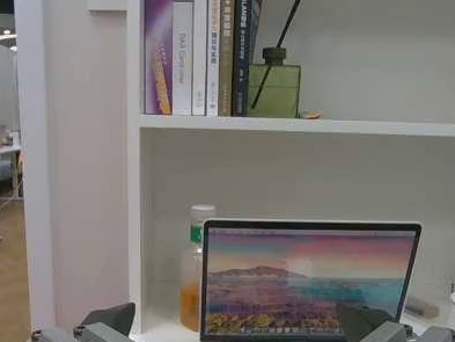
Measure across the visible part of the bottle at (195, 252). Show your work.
Real span ≈ 20.6 cm
Endpoints: (185, 326), (202, 205)
Span in pixels = √((202 - 185)² + (326 - 205)²) = 122 px
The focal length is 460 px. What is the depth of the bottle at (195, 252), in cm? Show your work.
Depth = focal length × real span / span in pixels = 460 × 20.6 / 122 = 77.7 cm
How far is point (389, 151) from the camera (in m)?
0.921
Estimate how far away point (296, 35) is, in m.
0.873
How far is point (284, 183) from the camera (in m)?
0.928
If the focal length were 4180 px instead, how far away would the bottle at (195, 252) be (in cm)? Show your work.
Depth = focal length × real span / span in pixels = 4180 × 20.6 / 122 = 705.8 cm
